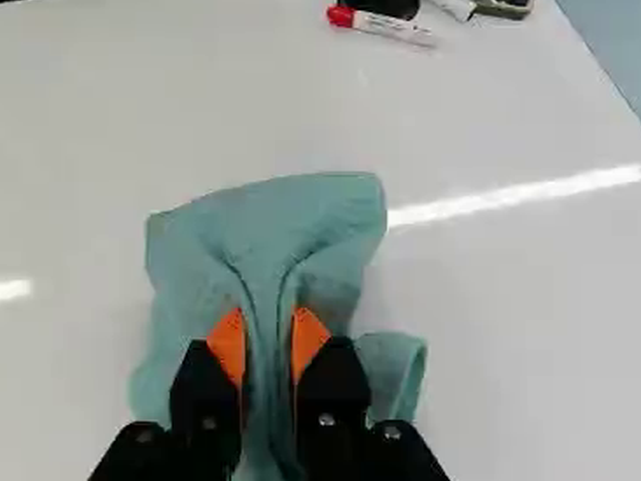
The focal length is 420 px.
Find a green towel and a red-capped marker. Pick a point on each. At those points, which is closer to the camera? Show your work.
Green towel: pixel (270, 247), depth ≈ 15.3 cm
Red-capped marker: pixel (344, 18), depth ≈ 42.5 cm
Comparison: 15.3 < 42.5
Closer to the camera: green towel
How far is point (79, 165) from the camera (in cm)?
37.3
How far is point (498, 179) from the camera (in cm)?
36.1
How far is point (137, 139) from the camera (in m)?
0.38
